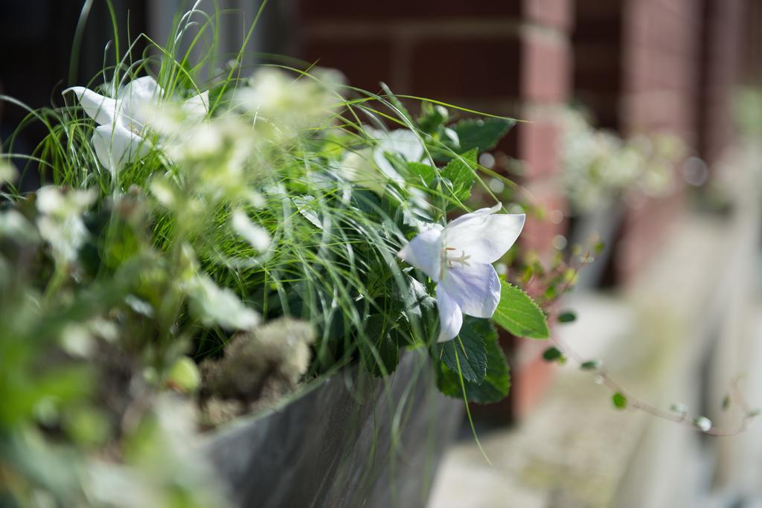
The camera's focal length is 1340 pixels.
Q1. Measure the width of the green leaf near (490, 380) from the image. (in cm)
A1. Looks like 3.9 centimeters.

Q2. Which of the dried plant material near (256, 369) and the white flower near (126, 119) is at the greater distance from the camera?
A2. I think the white flower.

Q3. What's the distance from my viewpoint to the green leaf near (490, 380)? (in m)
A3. 0.757 meters or so.

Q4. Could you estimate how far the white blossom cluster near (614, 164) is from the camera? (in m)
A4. Looks like 1.919 meters.

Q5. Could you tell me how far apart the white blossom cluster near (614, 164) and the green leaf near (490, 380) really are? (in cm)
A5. roughly 121.0 centimeters

